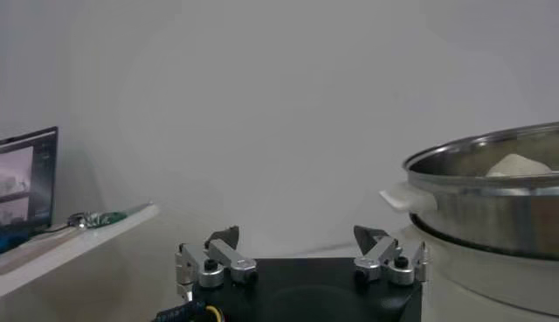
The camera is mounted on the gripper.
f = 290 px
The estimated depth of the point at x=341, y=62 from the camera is 65.2 cm.
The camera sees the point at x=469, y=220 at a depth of 27.5 cm.
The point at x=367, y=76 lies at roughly 64.6 cm from the camera.
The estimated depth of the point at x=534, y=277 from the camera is 24.6 cm.
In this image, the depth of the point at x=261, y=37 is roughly 67.5 cm.
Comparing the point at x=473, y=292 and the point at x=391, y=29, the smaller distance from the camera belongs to the point at x=473, y=292.
